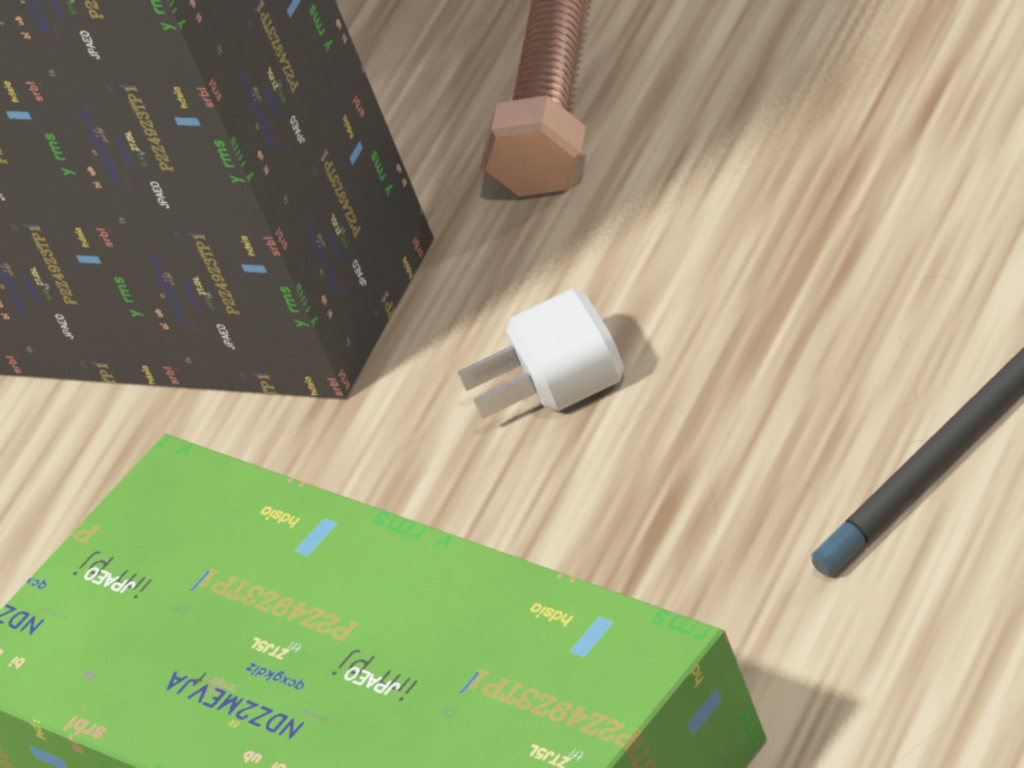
<question>Which is at a greater distance from the camera, the spot at pixel (150, 680) or the spot at pixel (412, 87)?</question>
<answer>The spot at pixel (412, 87).</answer>
<question>Which is at a greater distance from the camera, the spot at pixel (33, 700) or the spot at pixel (737, 27)?</question>
<answer>The spot at pixel (737, 27).</answer>
<question>Tell me the distance between the camera and the spot at pixel (571, 401).</question>
<answer>45.1 in.</answer>
<question>What is the true 3D distance from the plug near (549, 357) to the spot at pixel (97, 259)?</question>
<answer>5.0 in.</answer>
